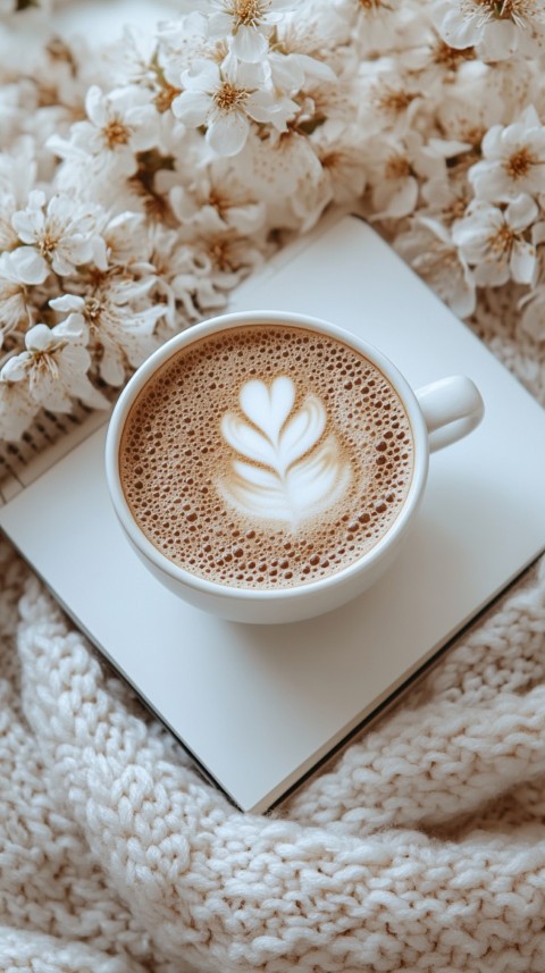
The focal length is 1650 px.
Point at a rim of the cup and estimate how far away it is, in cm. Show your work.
Pixel: (226, 326)
Edge pixels: (106, 467), (426, 439)
Size in the image = √((426 - 106)² + (467 - 439)²) = 321 px
True size ≈ 10.1 cm
Depth = focal length · true size / size in the image = 1650 · 10.1 / 321 = 51.9 cm
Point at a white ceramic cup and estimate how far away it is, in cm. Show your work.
Pixel: (334, 590)
Edge pixels: (143, 560), (477, 389)
Size in the image = √((477 - 143)² + (560 - 389)²) = 375 px
True size ≈ 11.7 cm
Depth = focal length · true size / size in the image = 1650 · 11.7 / 375 = 51.5 cm
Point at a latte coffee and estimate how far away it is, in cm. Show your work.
Pixel: (267, 455)
Edge pixels: (119, 469), (412, 442)
Size in the image = √((412 - 119)² + (469 - 442)²) = 294 px
True size ≈ 9.4 cm
Depth = focal length · true size / size in the image = 1650 · 9.4 / 294 = 52.8 cm
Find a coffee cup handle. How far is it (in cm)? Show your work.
Pixel: (450, 409)
Edge pixels: (434, 452), (462, 375)
Size in the image = √((462 - 434)² + (452 - 375)²) = 82 px
True size ≈ 2.6 cm
Depth = focal length · true size / size in the image = 1650 · 2.6 / 82 = 52.3 cm
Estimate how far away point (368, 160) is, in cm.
60.8
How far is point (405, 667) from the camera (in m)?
0.549
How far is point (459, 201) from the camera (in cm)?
61.0
